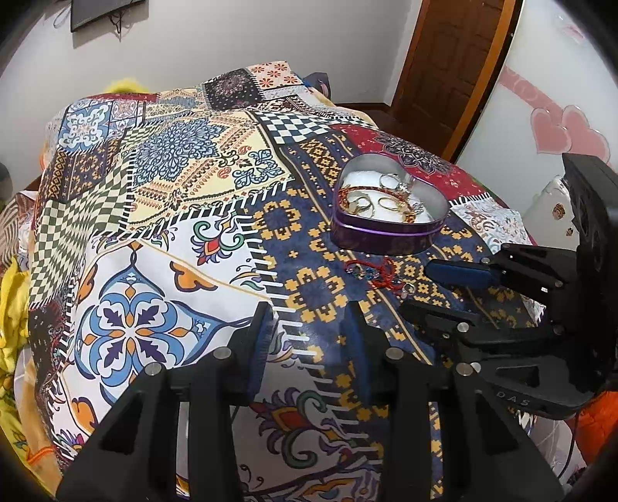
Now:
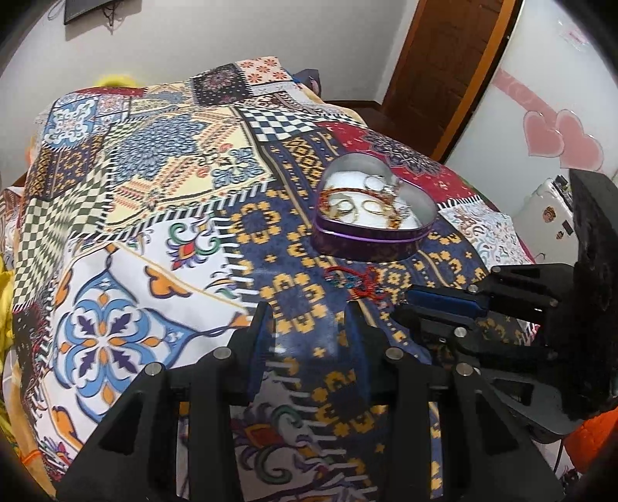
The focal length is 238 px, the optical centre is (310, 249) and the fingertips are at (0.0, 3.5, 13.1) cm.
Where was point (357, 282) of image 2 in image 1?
[375, 274]
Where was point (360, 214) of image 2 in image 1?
[377, 210]
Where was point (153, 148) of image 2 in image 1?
[173, 150]
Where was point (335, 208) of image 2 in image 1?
[353, 204]
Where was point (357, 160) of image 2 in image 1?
[372, 160]
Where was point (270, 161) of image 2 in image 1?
[289, 162]
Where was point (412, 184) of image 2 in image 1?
[424, 182]
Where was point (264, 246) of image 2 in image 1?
[286, 243]
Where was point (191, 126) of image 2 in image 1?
[209, 130]
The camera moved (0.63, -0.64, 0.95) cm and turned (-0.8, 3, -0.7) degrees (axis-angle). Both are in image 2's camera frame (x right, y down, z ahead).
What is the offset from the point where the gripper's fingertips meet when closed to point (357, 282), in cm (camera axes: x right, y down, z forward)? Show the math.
Same point in image 1: (375, 274)
Lens distortion: small
Without the rotation = (375, 274) rotated by (0.8, -3, 0.7) degrees = (361, 271)
Disparity in y = 271 − 282 = -11 px
Pixels from centre = 271 − 249 = 22 px
Depth = (focal length × move down − pixels from centre × move ahead) ÷ disparity = (238 × (-0.64) − 22 × 0.95) ÷ (-11) = (-152.32 − 20.9) ÷ (-11) = -173.22 ÷ (-11) = 15.7 cm
Right of the camera = (x − centre x) × depth ÷ focal length = (357 − 310) × 15.7 ÷ 238 = 3.1 cm
Down from the camera = (y − centre y) × depth ÷ focal length = (282 − 249) × 15.7 ÷ 238 = 2.2 cm
Offset = (right, down, depth) − fingertips = (3.1, 2.2, 15.7) − (0.0, 3.5, 13.1) = (3.1, -1.3, 2.6) cm
Between the fingers? no
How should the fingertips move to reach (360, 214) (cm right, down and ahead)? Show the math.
Same point in image 1: (377, 210)
Lens distortion: small
Without the rotation = (377, 210) rotated by (0.8, -3, 0.7) degrees = (364, 208)
Disparity in y = 208 − 214 = -6 px, too small to triangulate
Depth ≈ 17.3 cm
Right of the camera ≈ 3.8 cm
Down from the camera ≈ -2.6 cm
Offset = (right, down, depth) − fingertips = (3.8, -2.6, 17.3) − (0.0, 3.5, 13.1) = (3.8, -6.1, 4.2) cm
Between the fingers? no
